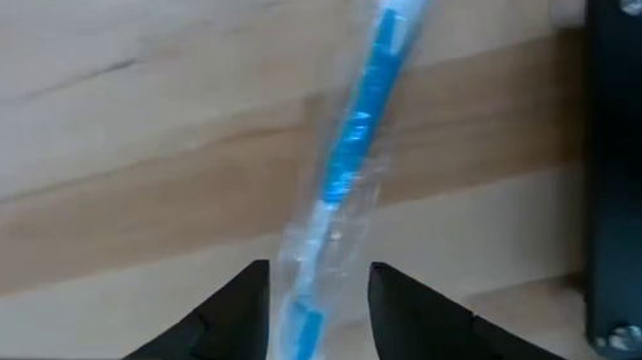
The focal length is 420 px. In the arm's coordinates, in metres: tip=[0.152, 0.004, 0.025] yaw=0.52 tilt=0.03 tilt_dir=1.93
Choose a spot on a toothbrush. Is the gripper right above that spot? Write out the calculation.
Toothbrush: pixel (339, 175)
Spot straight below the gripper: (310, 225)
Error right in the image ≈ 0.008 m
Error up in the image ≈ 0.018 m
Image right, in the arm's axes = (cos(yaw), sin(yaw)) = (cos(0.52), sin(0.52)) = (0.868, 0.497)
Image up, in the arm's axes = (-sin(yaw), cos(yaw)) = (-0.497, 0.868)
Move = error right × image right + error up × image up = 0.008 × (0.868, 0.497) + 0.018 × (-0.497, 0.868) = (-0.002, 0.020) m
Goal = tip + move = (0.152, 0.004) + (-0.002, 0.020) = (0.150, 0.024) m
Distance to move = √((-0.002)² + 0.020²) = 0.02010 m
Lined up (within 0.02 m)? 0.02010 ≥ 0.02, so no
